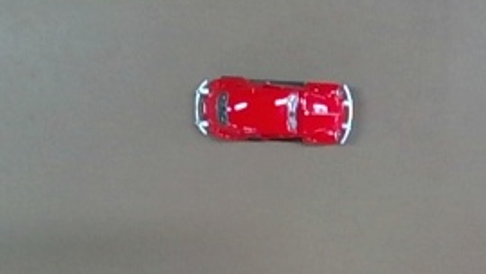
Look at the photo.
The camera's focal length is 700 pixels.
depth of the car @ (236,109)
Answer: 51 centimetres.
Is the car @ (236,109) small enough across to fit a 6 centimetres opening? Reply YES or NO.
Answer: YES.
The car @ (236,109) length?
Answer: 12 centimetres.
